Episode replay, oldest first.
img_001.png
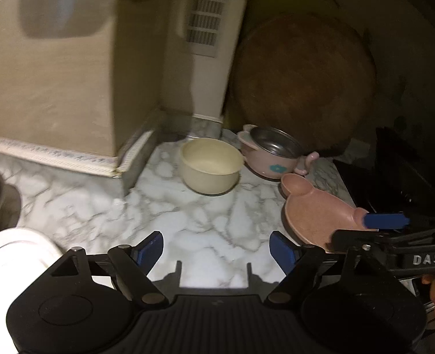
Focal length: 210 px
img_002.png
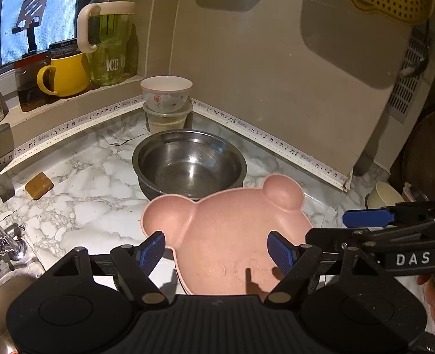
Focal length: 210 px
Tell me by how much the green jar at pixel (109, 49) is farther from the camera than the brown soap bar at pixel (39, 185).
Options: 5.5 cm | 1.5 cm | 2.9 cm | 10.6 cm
5.5 cm
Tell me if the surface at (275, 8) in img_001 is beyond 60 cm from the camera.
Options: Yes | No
No
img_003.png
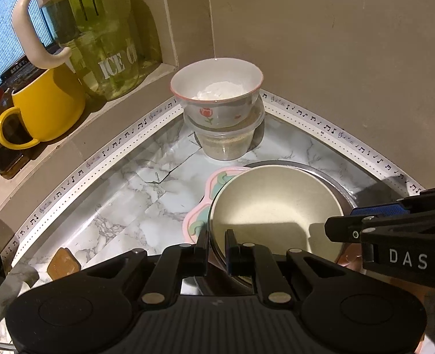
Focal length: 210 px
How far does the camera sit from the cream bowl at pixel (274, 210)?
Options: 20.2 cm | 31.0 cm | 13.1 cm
20.2 cm
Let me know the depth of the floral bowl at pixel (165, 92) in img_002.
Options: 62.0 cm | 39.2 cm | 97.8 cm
39.2 cm
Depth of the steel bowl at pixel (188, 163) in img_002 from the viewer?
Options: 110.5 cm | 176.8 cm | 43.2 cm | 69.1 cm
43.2 cm
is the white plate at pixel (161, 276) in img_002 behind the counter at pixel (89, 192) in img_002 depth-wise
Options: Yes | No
No
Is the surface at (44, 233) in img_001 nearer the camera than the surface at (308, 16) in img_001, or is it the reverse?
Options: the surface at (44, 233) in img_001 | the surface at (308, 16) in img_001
the surface at (44, 233) in img_001
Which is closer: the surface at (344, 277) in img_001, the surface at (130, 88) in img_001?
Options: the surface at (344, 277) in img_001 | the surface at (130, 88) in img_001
the surface at (344, 277) in img_001
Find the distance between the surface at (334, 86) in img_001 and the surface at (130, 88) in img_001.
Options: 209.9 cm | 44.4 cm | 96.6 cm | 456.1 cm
44.4 cm
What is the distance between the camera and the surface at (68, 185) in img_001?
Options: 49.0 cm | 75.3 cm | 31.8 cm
31.8 cm
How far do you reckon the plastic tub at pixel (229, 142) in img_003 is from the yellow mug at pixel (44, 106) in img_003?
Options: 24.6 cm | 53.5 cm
24.6 cm
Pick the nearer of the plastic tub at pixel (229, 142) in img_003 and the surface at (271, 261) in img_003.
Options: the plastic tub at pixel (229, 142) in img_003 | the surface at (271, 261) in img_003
the surface at (271, 261) in img_003
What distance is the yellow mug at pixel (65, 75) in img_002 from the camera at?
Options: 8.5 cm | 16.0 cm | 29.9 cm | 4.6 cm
29.9 cm
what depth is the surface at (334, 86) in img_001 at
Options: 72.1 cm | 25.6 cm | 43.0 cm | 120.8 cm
43.0 cm
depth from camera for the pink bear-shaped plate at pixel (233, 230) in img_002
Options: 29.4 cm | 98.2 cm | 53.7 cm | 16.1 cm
29.4 cm
